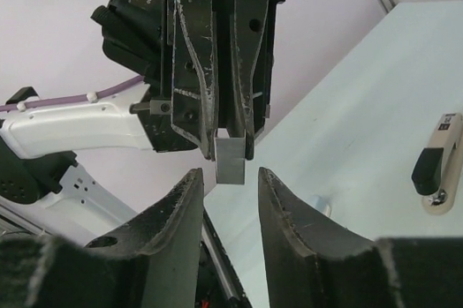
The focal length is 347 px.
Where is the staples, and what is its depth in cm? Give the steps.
Location: (231, 161)
Opposite edges: (215, 161), (244, 161)
Size in pixels = 244 - 215 = 29 px
Actual size ≈ 1.3 cm
Distance = focal length · actual size / size in pixels = 347 · 1.3 / 29 = 15.6 cm
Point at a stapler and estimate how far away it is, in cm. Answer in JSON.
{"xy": [440, 161], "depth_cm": 44.1}
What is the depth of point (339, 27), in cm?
86.3
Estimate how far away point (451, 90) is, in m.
0.573
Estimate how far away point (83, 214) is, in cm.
48.3
